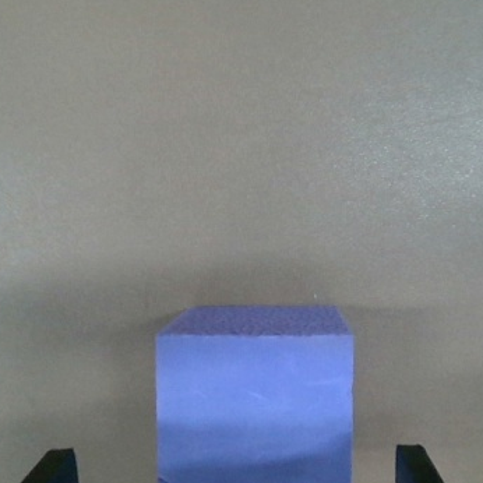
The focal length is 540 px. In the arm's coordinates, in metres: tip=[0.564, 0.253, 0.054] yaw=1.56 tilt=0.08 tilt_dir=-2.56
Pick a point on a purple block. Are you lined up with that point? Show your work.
Purple block: pixel (256, 412)
Spot straight below the gripper: (237, 457)
Gap right in the image ≈ 0.007 m
Gap up in the image ≈ 0.016 m
Image right, in the arm's axes = (cos(yaw), sin(yaw)) = (cos(1.56), sin(1.56)) = (0.011, 1.000)
Image up, in the arm's axes = (-sin(yaw), cos(yaw)) = (-1.000, 0.011)
Move = gap right * image right + gap up * image up = 0.007 * (0.011, 1.000) + 0.016 * (-1.000, 0.011) = (-0.016, 0.007) m
Target = tip + move = (0.564, 0.253) + (-0.016, 0.007) = (0.548, 0.260) m
Length of the move = sqrt((-0.016)^2 + 0.007^2) = 0.017 m
Lined up (within 0.02 m)? 0.017 < 0.02, so yes
